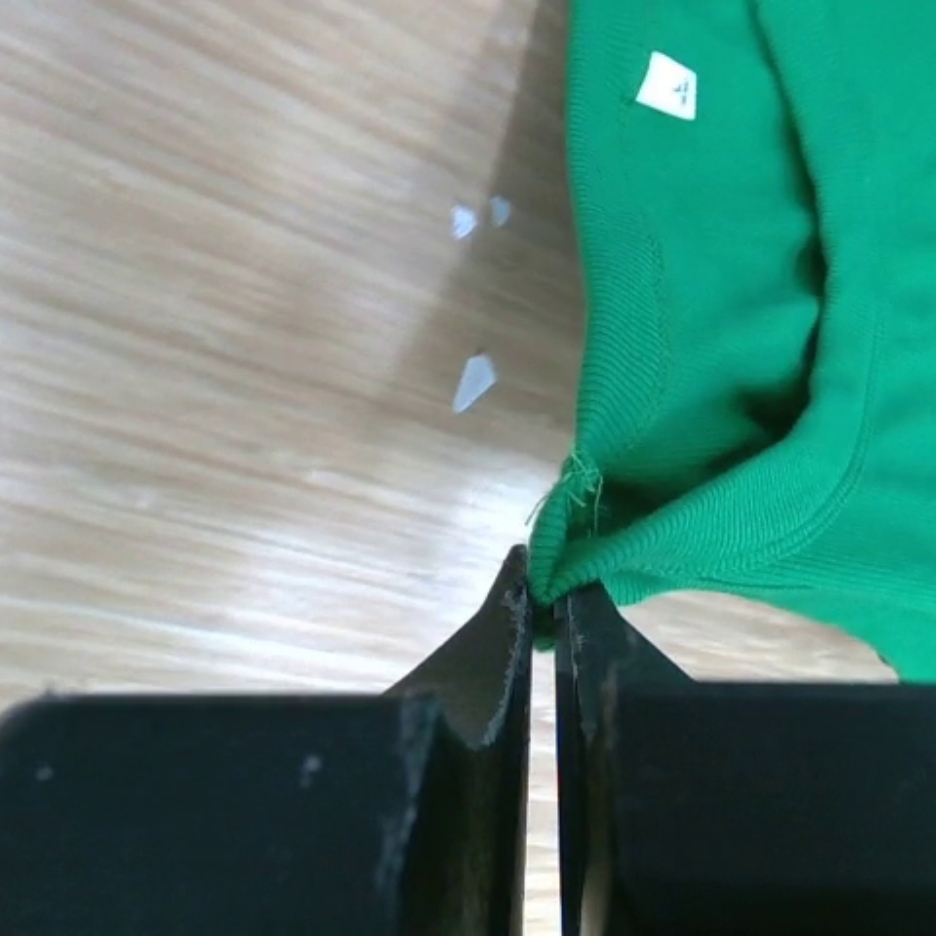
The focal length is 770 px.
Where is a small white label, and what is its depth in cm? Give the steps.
Position in the image: (667, 88)
Opposite edges: (663, 112), (680, 64)
Apparent size = √((680 − 663)² + (112 − 64)²) = 51 px
Real size ≈ 1.3 cm
Distance from the camera = focal length × real size / apparent size = 770 × 1.3 / 51 = 19.6 cm
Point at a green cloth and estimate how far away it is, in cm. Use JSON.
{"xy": [884, 394], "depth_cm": 24.6}
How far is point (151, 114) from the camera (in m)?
0.164
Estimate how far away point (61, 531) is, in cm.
17.8
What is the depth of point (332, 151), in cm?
17.9
